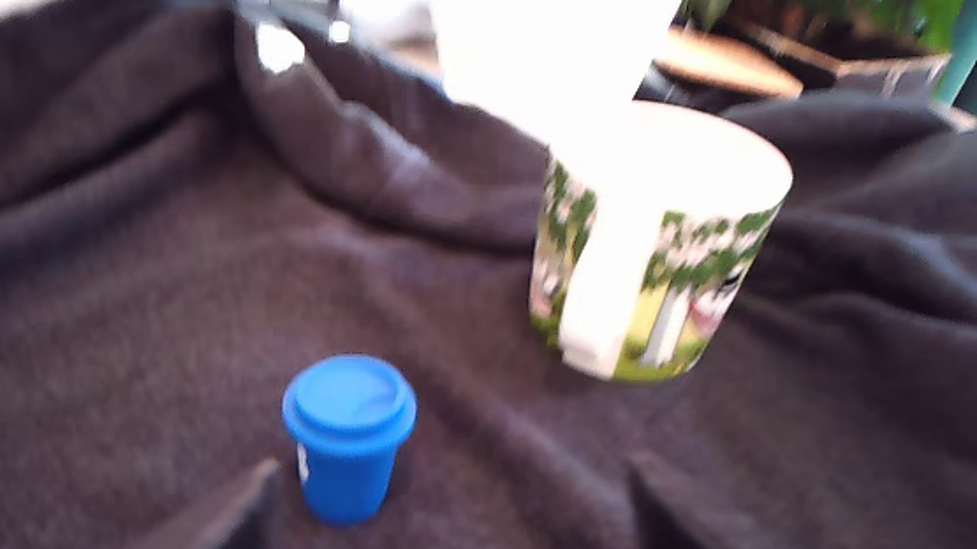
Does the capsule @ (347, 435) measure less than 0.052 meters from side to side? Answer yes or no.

yes

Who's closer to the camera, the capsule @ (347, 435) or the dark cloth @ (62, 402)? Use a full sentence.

Checking the capsule @ (347, 435) against the dark cloth @ (62, 402), the one with less depth is the capsule.

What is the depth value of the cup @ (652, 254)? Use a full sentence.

In this image, the depth of the cup @ (652, 254) is roughly 0.255 meters.

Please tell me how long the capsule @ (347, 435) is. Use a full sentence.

In real life, the capsule @ (347, 435) is about 0.045 meters long.

